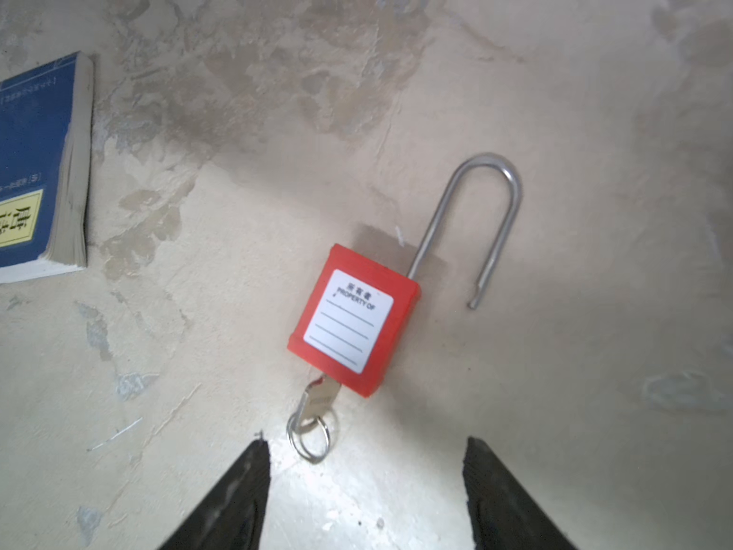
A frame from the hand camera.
Which side should I shove the shackle at (x=491, y=160) from, left or right, so it slides out of the frame across the more distant side edge?
right
If the wrist camera were aimed at the shackle at (x=491, y=160), which way should it pan to aim at the small red plastic padlock at (x=345, y=336), right or left?
left
